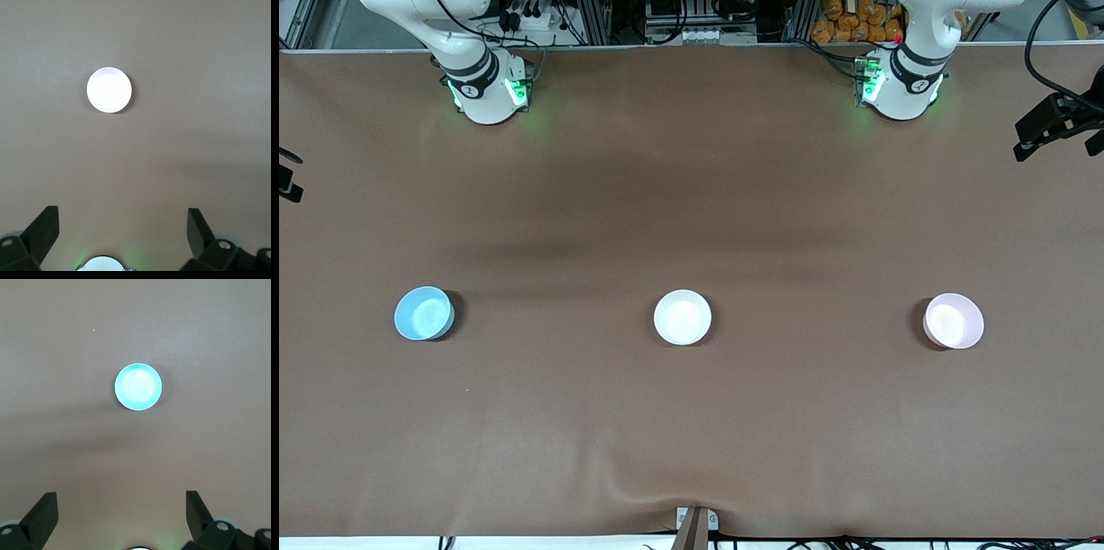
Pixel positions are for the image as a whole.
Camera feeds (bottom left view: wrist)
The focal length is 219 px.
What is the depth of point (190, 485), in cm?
65.6
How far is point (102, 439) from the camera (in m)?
0.63
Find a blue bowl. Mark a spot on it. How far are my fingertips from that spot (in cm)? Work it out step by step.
Where the fingertips would meet: pixel (122, 495), depth ≈ 16.4 cm
Blue bowl: pixel (138, 386), depth ≈ 59.4 cm
Ahead = object depth - fingertip depth = 59.4 - 16.4 = 43.0 cm
Right of the fingertips ≈ 1.7 cm
Down from the fingertips ≈ -13.8 cm
Straight-line distance = √(ahead² + right² + down²) = √(43.0² + 1.7² + (-13.8)²) = 45.2 cm
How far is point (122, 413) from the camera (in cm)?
61.8
